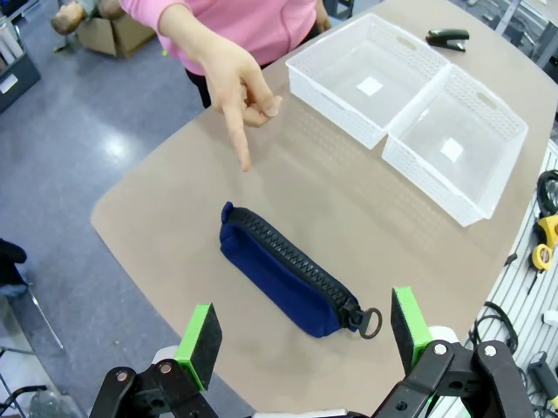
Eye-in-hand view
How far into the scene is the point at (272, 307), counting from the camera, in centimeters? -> The depth is 43.3 centimeters.
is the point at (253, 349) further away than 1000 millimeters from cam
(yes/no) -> No.
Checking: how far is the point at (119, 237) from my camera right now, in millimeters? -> The camera is 464 millimeters from the point at (119, 237).
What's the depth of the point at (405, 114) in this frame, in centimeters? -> I'd say 49.3 centimeters.
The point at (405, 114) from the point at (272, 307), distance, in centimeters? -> I get 38.0 centimeters.
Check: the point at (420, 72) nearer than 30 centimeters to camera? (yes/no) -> No.
